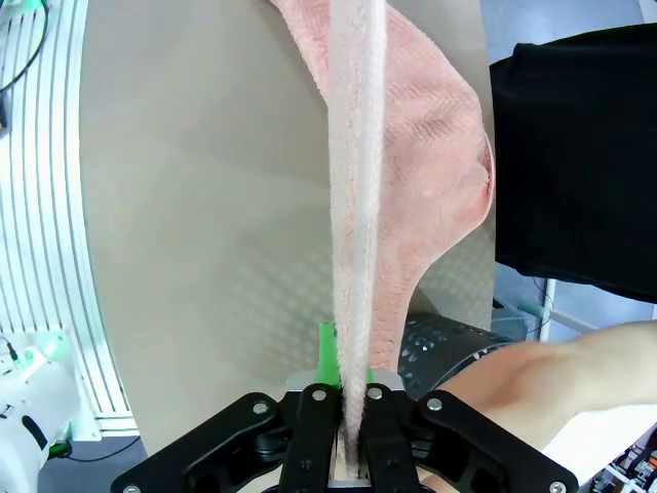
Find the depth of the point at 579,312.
I'd estimate 77.2 inches.
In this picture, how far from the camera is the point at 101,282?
16.6 inches or so.
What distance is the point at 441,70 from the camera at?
The point at 441,70 sits about 16.8 inches away.
